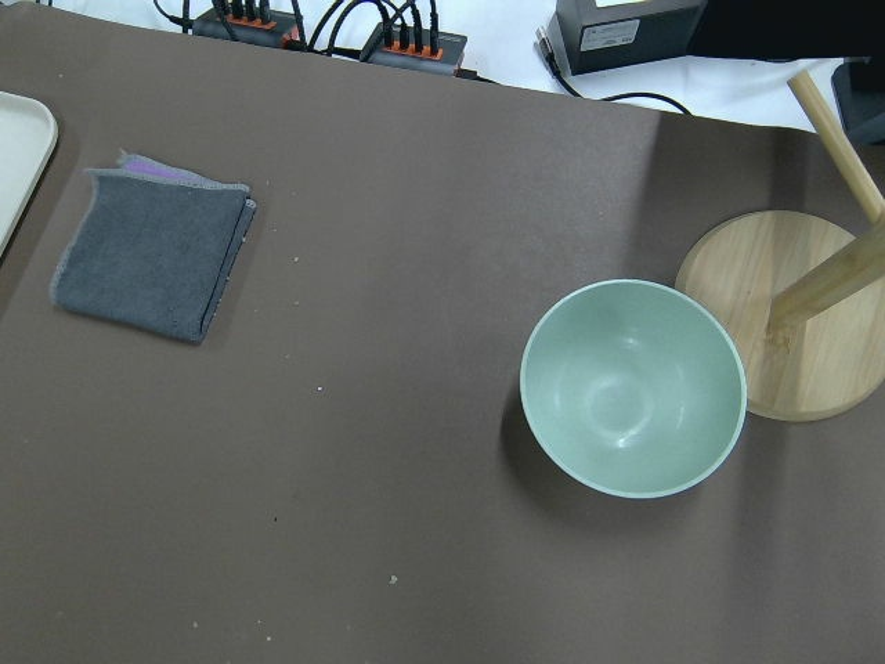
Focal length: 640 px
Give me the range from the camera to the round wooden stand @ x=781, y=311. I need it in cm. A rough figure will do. 43 cm
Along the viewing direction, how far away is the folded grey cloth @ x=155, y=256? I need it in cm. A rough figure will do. 48 cm
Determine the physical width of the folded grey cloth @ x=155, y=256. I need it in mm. 126 mm
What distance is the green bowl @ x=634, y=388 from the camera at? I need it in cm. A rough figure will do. 43 cm
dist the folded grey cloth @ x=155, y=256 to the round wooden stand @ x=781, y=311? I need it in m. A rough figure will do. 0.45 m
